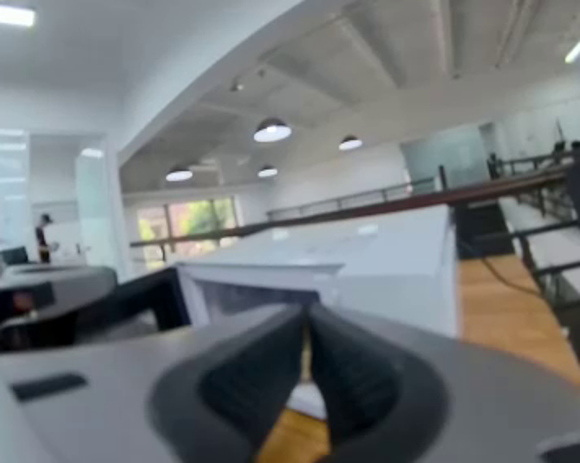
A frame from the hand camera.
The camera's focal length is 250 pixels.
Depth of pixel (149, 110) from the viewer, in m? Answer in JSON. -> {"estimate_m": 2.095}
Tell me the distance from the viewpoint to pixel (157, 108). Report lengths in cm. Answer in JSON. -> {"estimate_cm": 197.5}
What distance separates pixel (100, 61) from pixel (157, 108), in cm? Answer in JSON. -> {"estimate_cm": 169.4}
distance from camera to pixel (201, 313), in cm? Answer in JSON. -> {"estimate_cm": 44.9}
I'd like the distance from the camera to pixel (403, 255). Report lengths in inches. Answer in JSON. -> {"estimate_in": 8.4}
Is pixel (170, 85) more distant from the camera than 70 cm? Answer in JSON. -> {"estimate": true}
